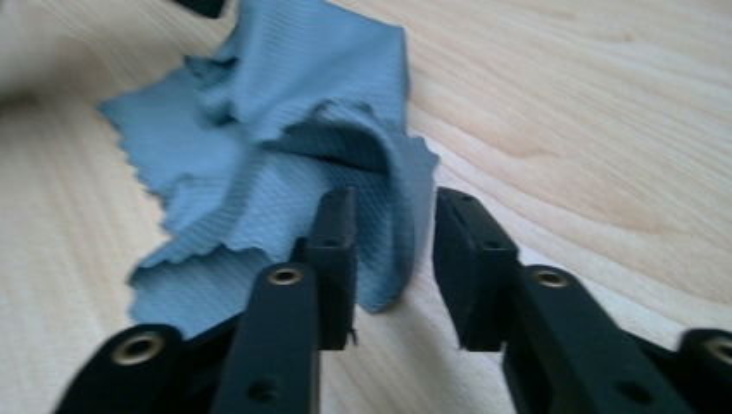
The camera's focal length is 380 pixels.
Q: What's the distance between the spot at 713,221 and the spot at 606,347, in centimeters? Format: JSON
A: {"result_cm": 12.2}
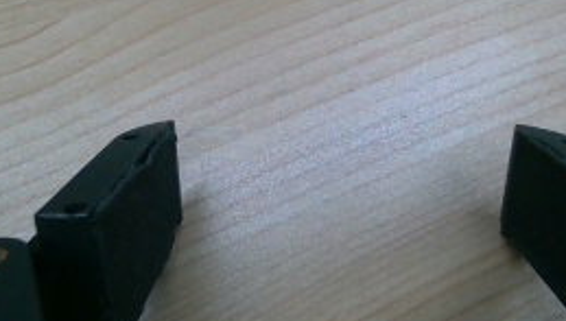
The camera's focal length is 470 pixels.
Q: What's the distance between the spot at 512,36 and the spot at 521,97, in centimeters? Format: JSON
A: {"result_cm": 2.0}
